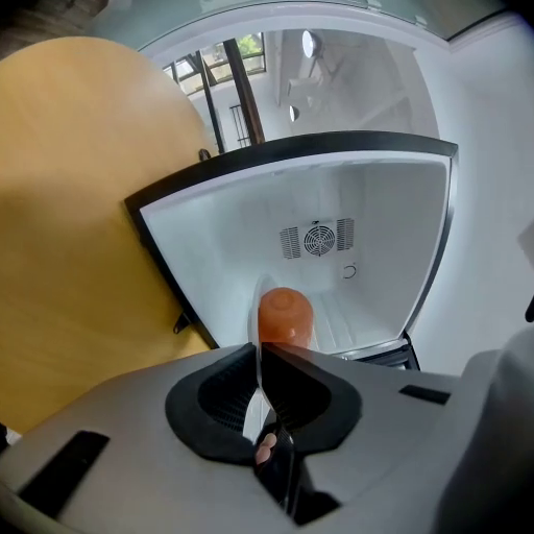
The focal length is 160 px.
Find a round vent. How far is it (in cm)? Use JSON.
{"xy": [320, 240], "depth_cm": 39.1}
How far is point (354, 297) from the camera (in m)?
0.41
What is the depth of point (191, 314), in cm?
26.1
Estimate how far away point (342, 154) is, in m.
0.13
